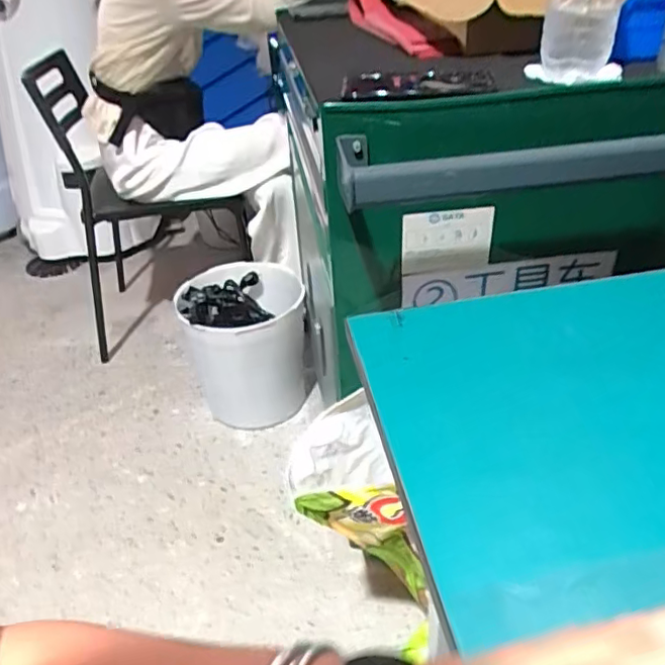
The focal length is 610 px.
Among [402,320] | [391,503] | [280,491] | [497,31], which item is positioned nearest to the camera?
[402,320]

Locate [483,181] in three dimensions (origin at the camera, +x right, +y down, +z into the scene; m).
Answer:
(0.142, -0.142, 0.572)

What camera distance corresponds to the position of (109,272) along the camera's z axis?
2.06 m

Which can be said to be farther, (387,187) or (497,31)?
(497,31)

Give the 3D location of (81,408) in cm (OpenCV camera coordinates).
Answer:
(-64.1, 19.5, 155.0)

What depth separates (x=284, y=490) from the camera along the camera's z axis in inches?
51.06

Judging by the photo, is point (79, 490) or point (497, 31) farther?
point (79, 490)

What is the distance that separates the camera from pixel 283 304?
1492mm

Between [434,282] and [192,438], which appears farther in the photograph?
[192,438]

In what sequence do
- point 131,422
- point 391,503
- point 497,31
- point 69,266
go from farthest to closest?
1. point 69,266
2. point 131,422
3. point 497,31
4. point 391,503

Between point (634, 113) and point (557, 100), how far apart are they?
0.11 meters

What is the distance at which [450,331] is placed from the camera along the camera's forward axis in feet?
1.75

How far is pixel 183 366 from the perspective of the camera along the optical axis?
1615mm

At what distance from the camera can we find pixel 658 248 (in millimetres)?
727

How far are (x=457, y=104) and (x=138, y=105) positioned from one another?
1.05 m

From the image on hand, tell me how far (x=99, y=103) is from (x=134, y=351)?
0.65 metres

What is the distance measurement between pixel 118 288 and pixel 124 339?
1.287 feet

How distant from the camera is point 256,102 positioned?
7.674 feet

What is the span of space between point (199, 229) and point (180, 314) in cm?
84.4

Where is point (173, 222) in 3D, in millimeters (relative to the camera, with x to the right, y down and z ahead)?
(-535, -368, 2041)

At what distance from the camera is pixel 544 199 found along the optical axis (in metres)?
0.64

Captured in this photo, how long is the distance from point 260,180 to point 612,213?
963mm

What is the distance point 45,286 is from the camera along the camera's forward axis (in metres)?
2.02
